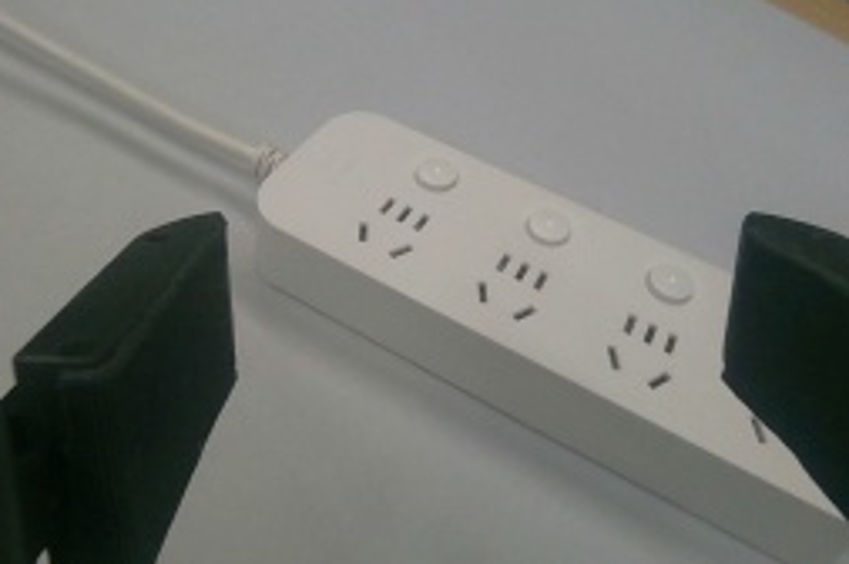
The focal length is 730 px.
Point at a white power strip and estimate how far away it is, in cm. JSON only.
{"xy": [538, 303], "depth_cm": 21.5}
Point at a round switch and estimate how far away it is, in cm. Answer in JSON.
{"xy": [669, 280], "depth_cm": 22.4}
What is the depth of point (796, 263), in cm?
8.5
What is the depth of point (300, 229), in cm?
22.5
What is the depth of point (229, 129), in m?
0.298
